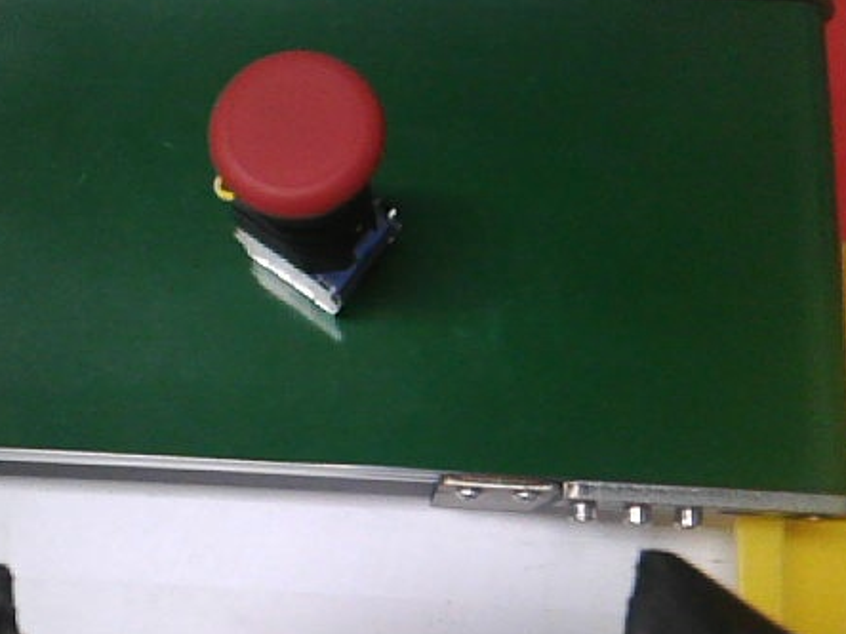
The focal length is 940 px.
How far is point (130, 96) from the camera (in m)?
0.29
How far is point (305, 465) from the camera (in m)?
0.26
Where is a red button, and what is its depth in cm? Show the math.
Location: (298, 118)
Opposite edges: (210, 134), (383, 134)
Span in pixels = 383 - 210 = 173 px
Real span ≈ 3.8 cm
Distance = focal length · real span / span in pixels = 940 · 3.8 / 173 = 20.6 cm
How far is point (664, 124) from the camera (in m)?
0.28
